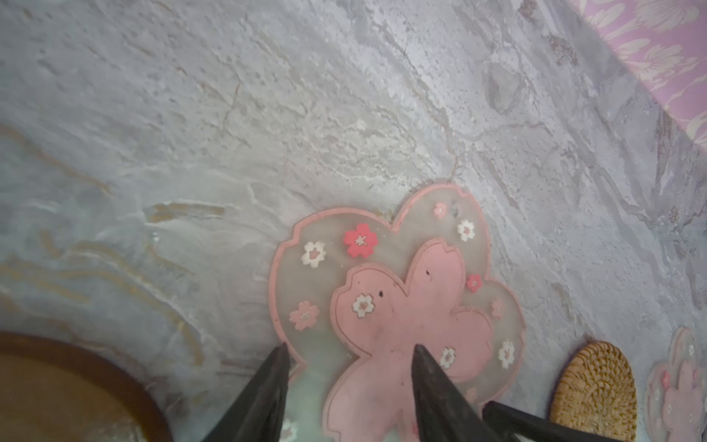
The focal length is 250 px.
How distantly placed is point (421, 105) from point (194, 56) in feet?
0.327

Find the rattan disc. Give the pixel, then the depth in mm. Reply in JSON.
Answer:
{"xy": [597, 391], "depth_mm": 178}

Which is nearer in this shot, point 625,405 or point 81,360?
point 81,360

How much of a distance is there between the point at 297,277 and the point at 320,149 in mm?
51

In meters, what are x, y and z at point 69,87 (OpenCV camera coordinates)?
(-0.086, -0.037, 0.075)

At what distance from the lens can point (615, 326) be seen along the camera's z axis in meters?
0.199

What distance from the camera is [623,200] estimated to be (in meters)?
0.211

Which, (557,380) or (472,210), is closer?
(472,210)

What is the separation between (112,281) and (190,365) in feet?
0.119

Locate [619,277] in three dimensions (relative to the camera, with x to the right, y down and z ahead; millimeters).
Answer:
(222, 47, 204)

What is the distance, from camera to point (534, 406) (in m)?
0.158

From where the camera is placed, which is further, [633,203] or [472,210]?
[633,203]

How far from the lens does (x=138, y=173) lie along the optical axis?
81 mm

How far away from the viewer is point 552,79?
17.4 centimetres

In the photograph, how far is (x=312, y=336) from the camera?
0.102 m

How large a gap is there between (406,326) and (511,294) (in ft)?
0.255

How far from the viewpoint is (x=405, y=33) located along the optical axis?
0.407 feet

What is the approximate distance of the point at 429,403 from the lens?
0.250ft
